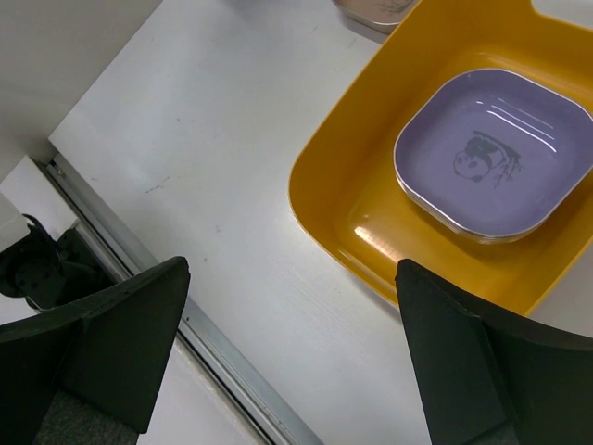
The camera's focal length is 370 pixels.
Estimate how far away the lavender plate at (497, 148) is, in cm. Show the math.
Physical size ≈ 14.6 cm
Edge pixels: (436, 216), (550, 91)
Apparent size = √((550 − 436)² + (216 − 91)²) = 169 px
Depth = focal length × physical size ÷ apparent size = 370 × 14.6 ÷ 169 = 32.0 cm
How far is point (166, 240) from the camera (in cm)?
47.1
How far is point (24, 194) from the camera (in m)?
0.574
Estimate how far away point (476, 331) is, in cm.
8.0
